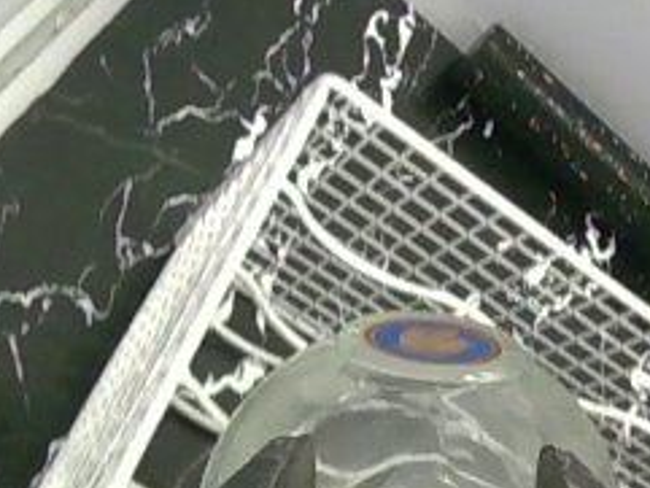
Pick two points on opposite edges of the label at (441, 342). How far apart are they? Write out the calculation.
True size ~ 1.9 cm
Edges: (368, 342), (497, 342)
Apparent size = 497 - 368 = 129 px
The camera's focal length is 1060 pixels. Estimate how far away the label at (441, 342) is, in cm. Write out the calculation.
Distance from the camera = focal length * true size / apparent size = 1060 * 1.9 / 129 = 15.6 cm
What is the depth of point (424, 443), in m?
0.142
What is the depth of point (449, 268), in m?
0.545
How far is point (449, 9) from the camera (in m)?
0.589
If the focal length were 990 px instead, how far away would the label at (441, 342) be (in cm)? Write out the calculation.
Distance from the camera = focal length * true size / apparent size = 990 * 1.9 / 129 = 14.6 cm
